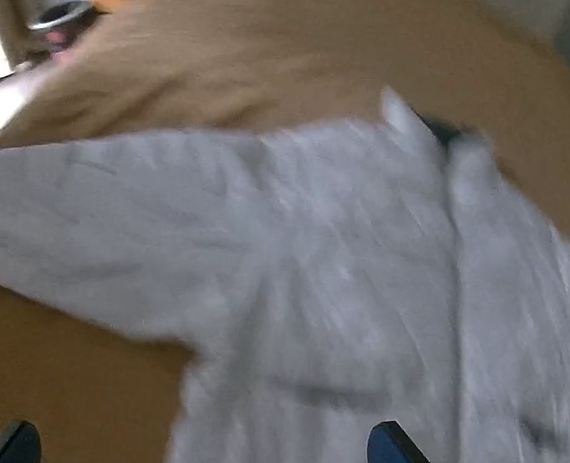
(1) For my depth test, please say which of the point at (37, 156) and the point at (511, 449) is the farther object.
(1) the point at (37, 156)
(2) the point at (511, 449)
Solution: (1)
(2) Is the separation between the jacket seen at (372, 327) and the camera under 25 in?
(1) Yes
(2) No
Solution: (1)
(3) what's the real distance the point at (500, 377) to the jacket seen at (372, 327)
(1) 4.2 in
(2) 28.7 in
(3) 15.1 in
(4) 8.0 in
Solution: (4)
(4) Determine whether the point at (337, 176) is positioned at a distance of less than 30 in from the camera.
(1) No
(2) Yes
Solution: (2)
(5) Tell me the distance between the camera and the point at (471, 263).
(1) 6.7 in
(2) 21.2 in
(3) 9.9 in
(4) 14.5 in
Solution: (2)
